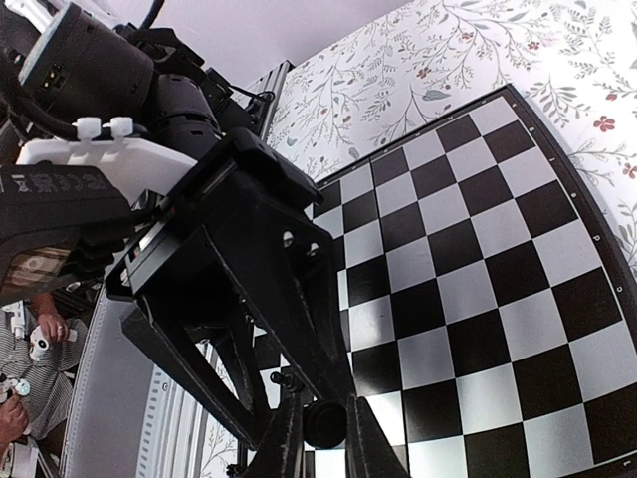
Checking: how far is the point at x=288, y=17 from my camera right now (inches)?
21.6
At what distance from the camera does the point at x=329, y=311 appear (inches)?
5.3
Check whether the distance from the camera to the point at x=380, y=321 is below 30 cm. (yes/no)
yes
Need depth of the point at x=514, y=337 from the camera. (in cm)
15.1
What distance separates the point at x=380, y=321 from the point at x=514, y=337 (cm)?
8.4
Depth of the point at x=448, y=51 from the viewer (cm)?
32.5
